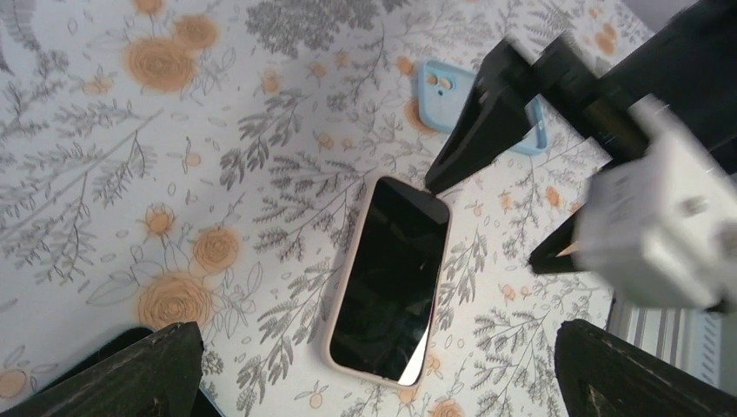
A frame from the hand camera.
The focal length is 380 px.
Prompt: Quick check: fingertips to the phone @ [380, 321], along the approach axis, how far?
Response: ~0.135 metres

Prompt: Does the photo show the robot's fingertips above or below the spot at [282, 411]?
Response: above

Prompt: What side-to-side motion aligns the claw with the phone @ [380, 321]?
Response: 0.004 metres to the right

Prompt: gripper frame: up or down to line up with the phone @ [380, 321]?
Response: down

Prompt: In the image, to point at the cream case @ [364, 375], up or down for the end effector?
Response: down

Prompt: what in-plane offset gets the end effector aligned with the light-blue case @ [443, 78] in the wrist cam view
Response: 0.069 metres to the right, 0.029 metres up

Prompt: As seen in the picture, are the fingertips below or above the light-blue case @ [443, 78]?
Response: below

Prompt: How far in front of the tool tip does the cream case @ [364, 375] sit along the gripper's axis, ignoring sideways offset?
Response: ~0.108 metres

